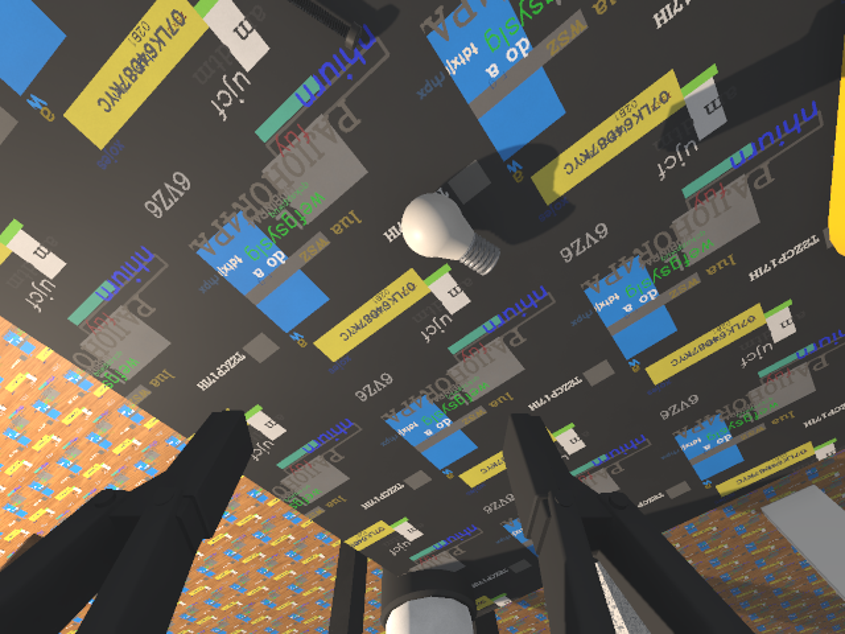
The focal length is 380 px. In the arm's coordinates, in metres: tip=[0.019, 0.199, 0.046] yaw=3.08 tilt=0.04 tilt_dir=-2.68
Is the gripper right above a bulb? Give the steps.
Bulb: pixel (445, 233)
Going straight down, the gripper lands at: (386, 311)
Gap right in the picture ≈ 0.029 m
Gap up in the picture ≈ 0.055 m
Picture right, in the arm's axes = (cos(yaw), sin(yaw)) = (cos(3.08), sin(3.08)) = (-0.998, 0.062)
Picture up, in the arm's axes = (-sin(yaw), cos(yaw)) = (-0.062, -0.998)
Move = gap right × picture right + gap up × picture up = 0.029 × (-0.998, 0.062) + 0.055 × (-0.062, -0.998) = (-0.032, -0.053) m
Target = tip + move = (0.019, 0.199) + (-0.032, -0.053) = (-0.013, 0.146) m
Length of the move = √((-0.032)² + (-0.053)²) = 0.062 m
Lined up (within 0.02 m)? 0.062 ≥ 0.02, so no
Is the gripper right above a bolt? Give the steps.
Bolt: pixel (332, 23)
Going straight down, the gripper lands at: (386, 311)
Gap right in the picture ≈ -0.020 m
Gap up in the picture ≈ 0.135 m
Picture right, in the arm's axes = (cos(yaw), sin(yaw)) = (cos(3.08), sin(3.08)) = (-0.998, 0.062)
Picture up, in the arm's axes = (-sin(yaw), cos(yaw)) = (-0.062, -0.998)
Move = gap right × picture right + gap up × picture up = -0.020 × (-0.998, 0.062) + 0.135 × (-0.062, -0.998) = (0.012, -0.136) m
Target = tip + move = (0.019, 0.199) + (0.012, -0.136) = (0.031, 0.063) m
Length of the move = √(0.012² + (-0.136)²) = 0.137 m
Lined up (within 0.02 m)? 0.137 ≥ 0.02, so no
